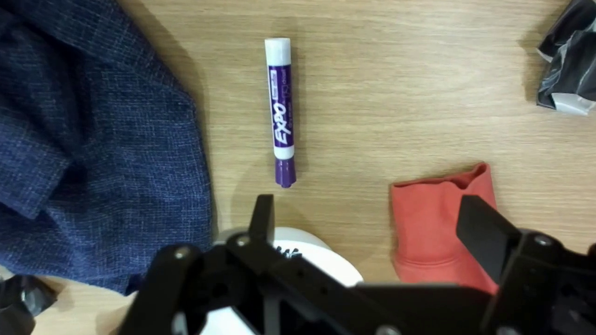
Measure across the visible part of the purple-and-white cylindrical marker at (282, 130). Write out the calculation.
Real span ≈ 12.0 cm
Endpoints: (277, 37), (286, 188)
Apparent span = sqrt((286 - 277)^2 + (188 - 37)^2) = 151 px
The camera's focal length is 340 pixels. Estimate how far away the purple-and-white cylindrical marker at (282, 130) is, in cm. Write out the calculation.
Depth = focal length * real span / apparent span = 340 * 12.0 / 151 = 27.0 cm
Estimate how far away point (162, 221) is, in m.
0.305
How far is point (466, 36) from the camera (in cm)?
25.8
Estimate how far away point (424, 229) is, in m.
0.310
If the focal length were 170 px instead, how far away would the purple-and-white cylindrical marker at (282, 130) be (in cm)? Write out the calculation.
Depth = focal length * real span / apparent span = 170 * 12.0 / 151 = 13.5 cm
